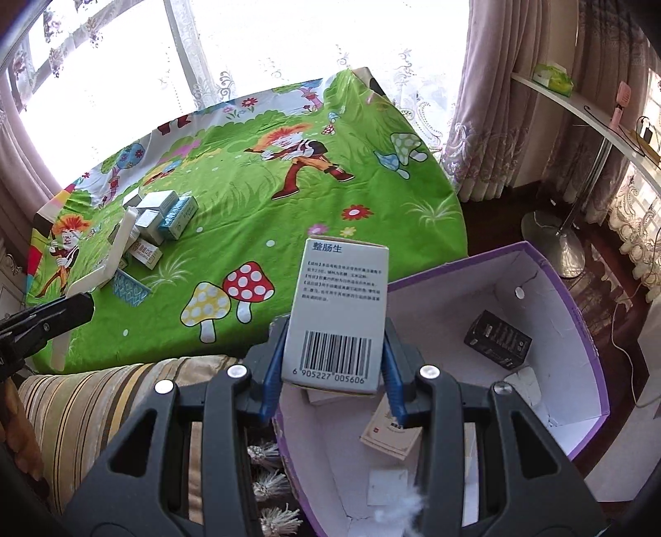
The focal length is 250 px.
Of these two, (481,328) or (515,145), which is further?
(515,145)

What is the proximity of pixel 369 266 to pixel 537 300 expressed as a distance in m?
0.270

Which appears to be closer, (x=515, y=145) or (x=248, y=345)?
(x=248, y=345)

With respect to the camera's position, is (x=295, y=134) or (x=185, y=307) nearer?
(x=185, y=307)

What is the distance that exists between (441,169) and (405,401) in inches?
12.27

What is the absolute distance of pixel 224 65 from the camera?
505 millimetres

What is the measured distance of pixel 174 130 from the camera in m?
0.535

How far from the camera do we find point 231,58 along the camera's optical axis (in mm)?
502

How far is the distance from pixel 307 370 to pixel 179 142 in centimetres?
69.9

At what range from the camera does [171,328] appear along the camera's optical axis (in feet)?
0.758

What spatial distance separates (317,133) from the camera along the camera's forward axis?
45.7 centimetres

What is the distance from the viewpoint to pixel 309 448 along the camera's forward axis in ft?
0.626

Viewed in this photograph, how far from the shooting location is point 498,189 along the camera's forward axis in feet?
3.165

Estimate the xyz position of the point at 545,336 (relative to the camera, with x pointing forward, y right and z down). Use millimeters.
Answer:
(221, 260, 99)

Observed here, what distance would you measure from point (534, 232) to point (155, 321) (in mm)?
1401

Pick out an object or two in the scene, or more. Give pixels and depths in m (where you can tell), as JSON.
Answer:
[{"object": "open purple carton", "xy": [575, 316]}, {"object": "striped cushion", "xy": [103, 405]}, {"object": "tan box", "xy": [391, 434], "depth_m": 0.195}, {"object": "black box", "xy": [498, 340], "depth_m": 0.245}, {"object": "metal stand", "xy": [554, 244]}, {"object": "white shelf", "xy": [578, 108]}]

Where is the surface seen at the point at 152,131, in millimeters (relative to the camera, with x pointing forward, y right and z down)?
(516, -516, -354)

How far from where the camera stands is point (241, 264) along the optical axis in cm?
27.3
